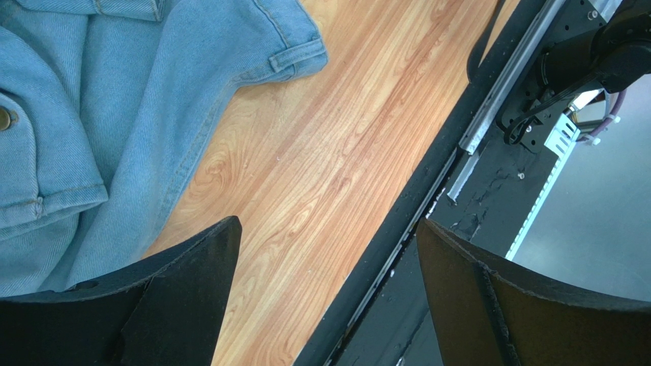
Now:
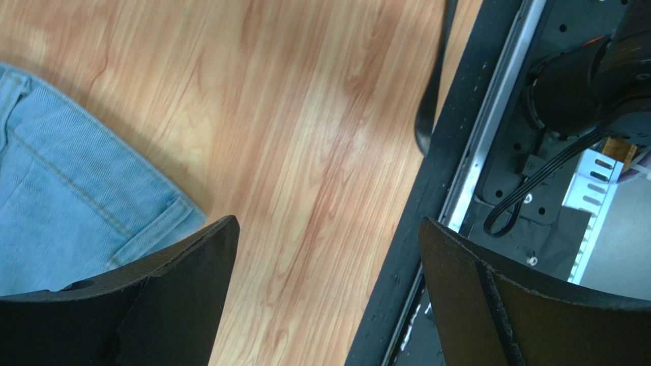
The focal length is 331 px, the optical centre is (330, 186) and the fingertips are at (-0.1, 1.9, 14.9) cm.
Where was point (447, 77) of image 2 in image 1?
[494, 35]
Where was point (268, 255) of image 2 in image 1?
[353, 116]
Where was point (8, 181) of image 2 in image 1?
out of view
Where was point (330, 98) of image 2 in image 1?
[421, 19]
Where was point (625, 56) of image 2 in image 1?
[623, 18]
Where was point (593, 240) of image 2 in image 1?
[556, 175]
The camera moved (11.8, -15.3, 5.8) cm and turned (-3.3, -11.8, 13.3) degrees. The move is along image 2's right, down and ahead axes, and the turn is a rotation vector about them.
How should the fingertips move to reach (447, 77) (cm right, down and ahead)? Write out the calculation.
In image 1: (494, 35)
Lens distortion: small
Corrected for the turn = (494, 35) rotated by (3.3, 11.8, -13.3) degrees = (546, -58)
Disparity in y = -58 - 77 = -135 px
Pixels from centre = -58 - 186 = -244 px
Depth = (focal length * move down - pixels from centre * move ahead) / disparity = (331 * (-15.3) - (-244) * 5.8) / (-135) = (-5064.3 - (-1415.2)) / (-135) = -3649.1 / (-135) = 27.0 cm
Right of the camera = (x - centre x) * depth / focal length = (447 - 330) * 27.0 / 331 = 9.5 cm
Down from the camera = (y - centre y) * depth / focal length = (77 - 186) * 27.0 / 331 = -8.9 cm
From the fingertips = (right, down, depth) - fingertips = (9.5, -8.9, 27.0) - (-0.1, 1.9, 14.9) = (9.6, -10.8, 12.1) cm
If I closed now, would that point be between the fingertips? no
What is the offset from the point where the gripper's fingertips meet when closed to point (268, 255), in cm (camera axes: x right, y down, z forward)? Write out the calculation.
In image 1: (353, 116)
Lens distortion: small
Corrected for the turn = (353, 116) rotated by (3.3, 11.8, -13.3) degrees = (404, 82)
Disparity in y = 82 - 255 = -173 px
Pixels from centre = 82 - 186 = -104 px
Depth = (focal length * move down - pixels from centre * move ahead) / disparity = (331 * (-15.3) - (-104) * 5.8) / (-173) = (-5064.3 - (-603.2)) / (-173) = -4461.1 / (-173) = 25.8 cm
Right of the camera = (x - centre x) * depth / focal length = (268 - 330) * 25.8 / 331 = -4.8 cm
Down from the camera = (y - centre y) * depth / focal length = (255 - 186) * 25.8 / 331 = 5.4 cm
From the fingertips = (right, down, depth) - fingertips = (-4.8, 5.4, 25.8) - (-0.1, 1.9, 14.9) = (-4.7, 3.5, 10.9) cm
If I closed now, would that point be between the fingertips? no
